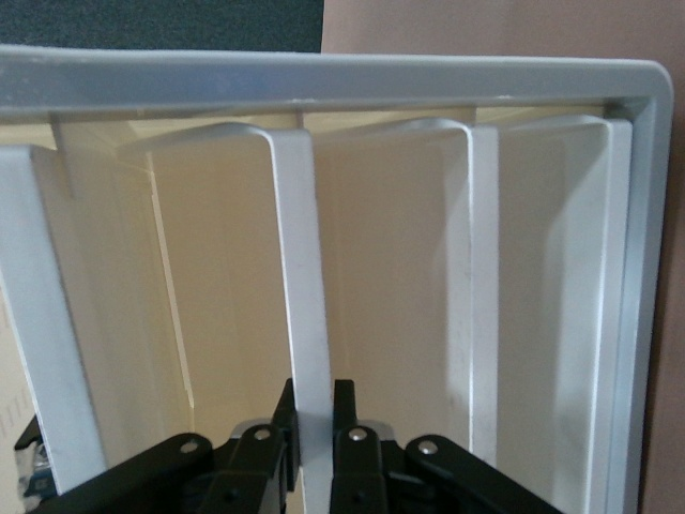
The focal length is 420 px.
[request] Find the distance between pixel (626, 407) and the camera.
A. 7 in
B. 4 in
[reply] A
[request] Can you tell how far pixel (542, 490) is from the camera?
A. 13 in
B. 6 in
C. 20 in
D. 9 in
[reply] D
[request] How far back from the lens is pixel (142, 336)?
A. 7 in
B. 24 in
C. 12 in
D. 45 in
[reply] A
[request] What distance is there between pixel (19, 297) and pixel (311, 326)?
A. 3 in
B. 2 in
[reply] A
[request] Can you tell how far pixel (477, 79) is from the camera?
A. 5 in
B. 2 in
C. 10 in
[reply] A
